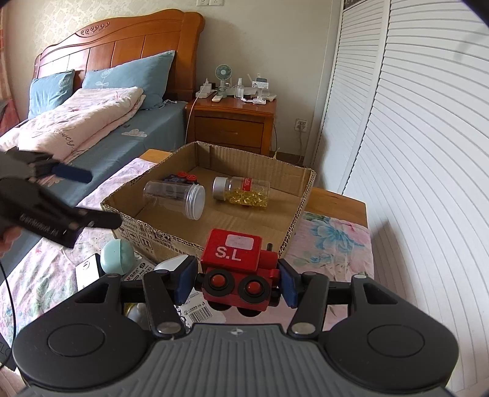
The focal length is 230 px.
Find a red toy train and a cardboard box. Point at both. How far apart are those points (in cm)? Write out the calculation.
Red toy train: pixel (240, 276), depth ≈ 11.9 cm
Cardboard box: pixel (158, 232), depth ≈ 25.2 cm
Difference in the image plane ≈ 9.3 cm
Depth difference = 25.2 − 11.9 = 13.3 cm
Straight-line distance = √(difference in the image plane² + depth difference²) = √(9.3² + 13.3²) = 16.2 cm
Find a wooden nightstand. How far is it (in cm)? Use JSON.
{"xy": [231, 123], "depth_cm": 114.5}
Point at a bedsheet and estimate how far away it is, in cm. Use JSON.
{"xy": [332, 247], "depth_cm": 34.6}
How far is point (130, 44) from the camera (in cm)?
109.3
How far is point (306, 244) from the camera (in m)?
0.355
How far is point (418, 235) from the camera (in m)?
0.338
